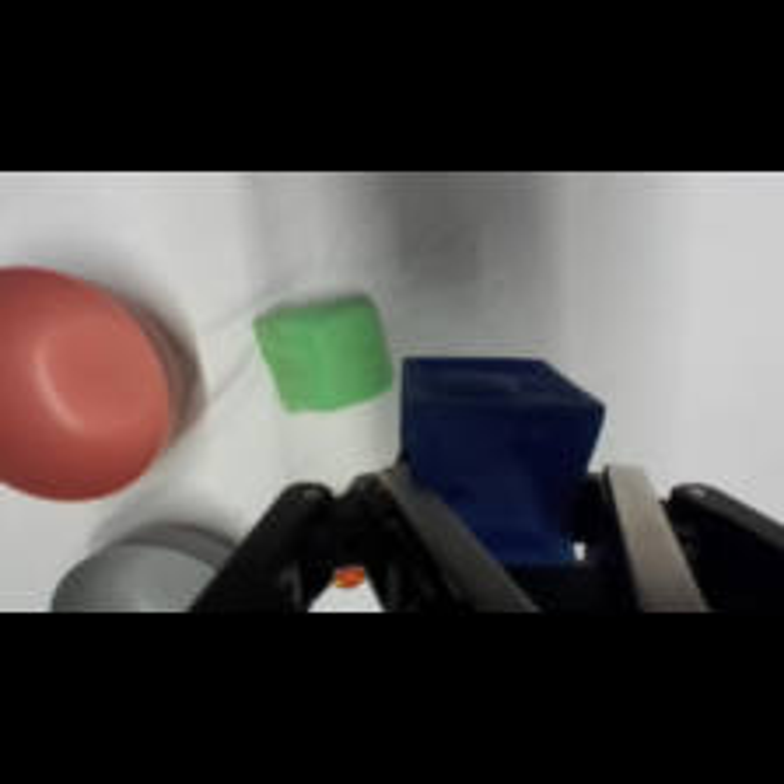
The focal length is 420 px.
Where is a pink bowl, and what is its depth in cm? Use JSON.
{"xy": [92, 390], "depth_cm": 35.6}
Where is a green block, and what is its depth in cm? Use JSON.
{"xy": [334, 355], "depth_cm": 30.8}
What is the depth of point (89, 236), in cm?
32.7
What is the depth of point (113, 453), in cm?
35.5
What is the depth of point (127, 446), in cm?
35.7
